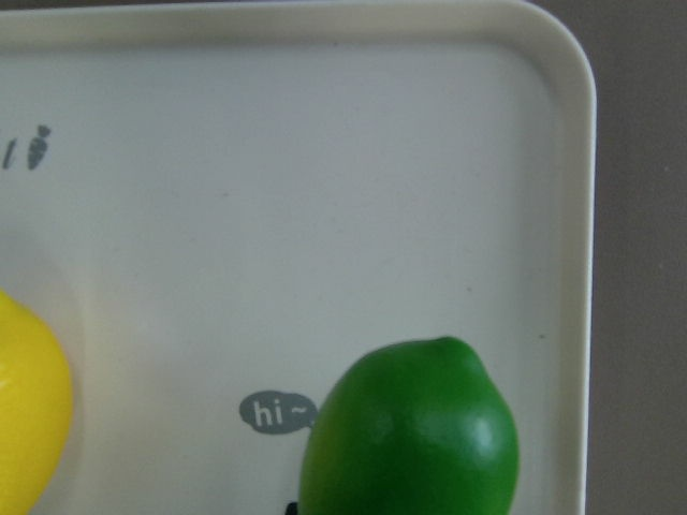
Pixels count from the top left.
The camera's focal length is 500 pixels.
Give the depth of the point at (221,156) relative to the camera. Give it in cm.
17.9 cm
Using depth, how far is the point at (322,320) from the point at (102,152) in cm?
10.2 cm
Need depth of the point at (494,55) from the camera. Give it in cm.
16.9 cm
Between the point at (494,55) and the point at (508,340), how far is it in cm?
9.8 cm
how far away is the point at (322,320) from the camera in this shot
Give it in cm.
17.8 cm
Tell me the distance between the camera and the point at (102,152). Give it in cm.
18.3 cm
What is the distance between the camera and the point at (210,297) in cm?
18.2 cm
